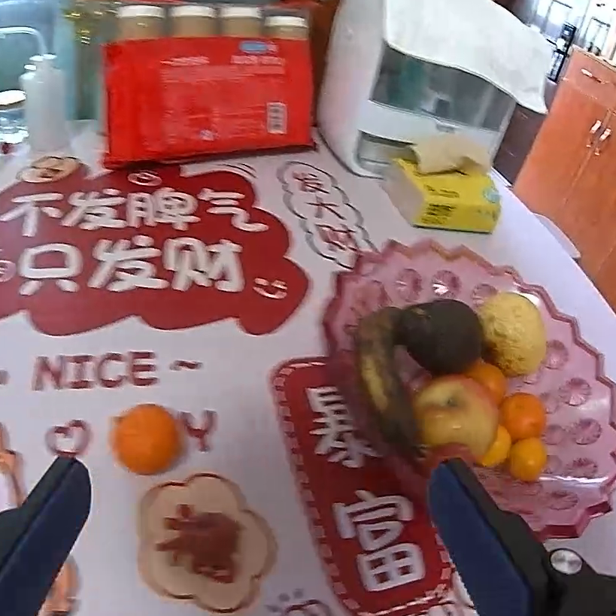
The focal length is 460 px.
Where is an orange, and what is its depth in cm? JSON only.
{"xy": [145, 438], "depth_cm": 26.4}
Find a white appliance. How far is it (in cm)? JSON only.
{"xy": [426, 58], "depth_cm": 43.7}
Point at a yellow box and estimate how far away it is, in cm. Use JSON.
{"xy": [446, 201], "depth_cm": 51.0}
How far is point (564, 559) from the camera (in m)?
0.066
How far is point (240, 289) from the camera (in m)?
0.413
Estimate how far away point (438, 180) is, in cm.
52.4
